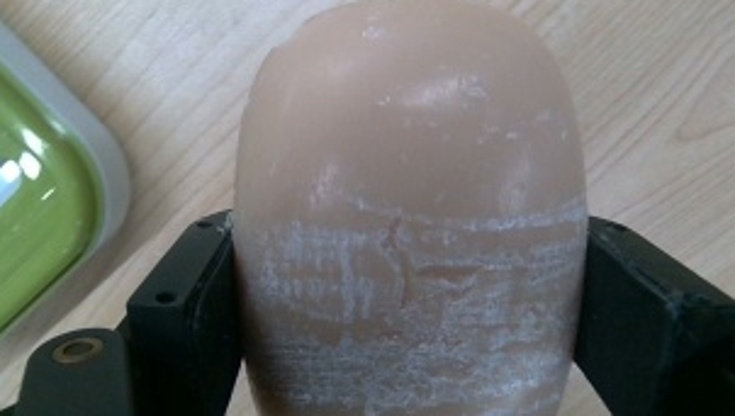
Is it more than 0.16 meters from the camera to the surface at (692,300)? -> No.
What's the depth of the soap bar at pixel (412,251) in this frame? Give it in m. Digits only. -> 0.071
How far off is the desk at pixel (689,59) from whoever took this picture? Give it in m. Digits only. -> 0.159
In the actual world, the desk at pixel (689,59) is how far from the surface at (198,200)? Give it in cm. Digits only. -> 15.0
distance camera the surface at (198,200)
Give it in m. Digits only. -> 0.158
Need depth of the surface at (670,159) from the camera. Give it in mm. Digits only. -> 166
